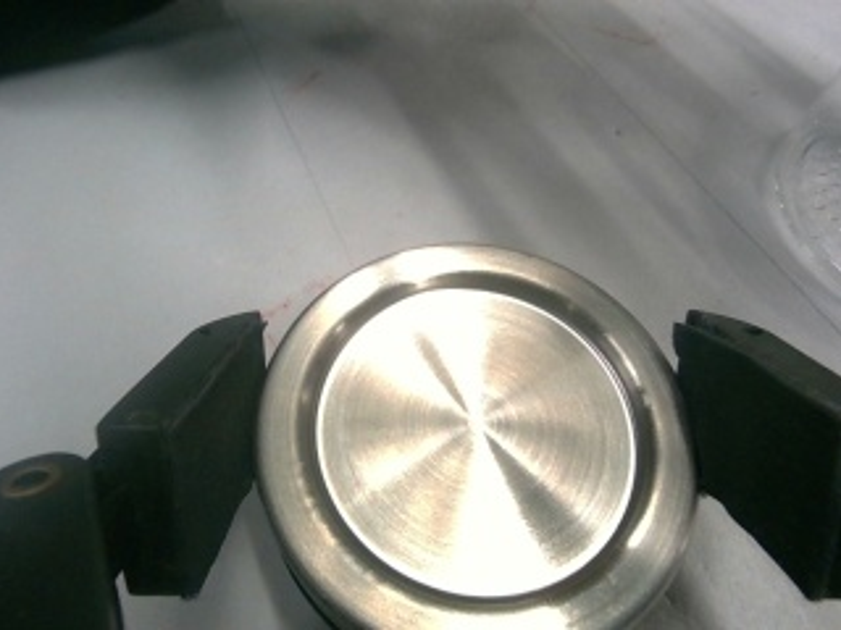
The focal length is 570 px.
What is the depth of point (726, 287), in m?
0.132
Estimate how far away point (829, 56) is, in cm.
17.9
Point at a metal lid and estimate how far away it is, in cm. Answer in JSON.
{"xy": [477, 479], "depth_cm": 7.6}
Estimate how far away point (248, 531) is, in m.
0.095
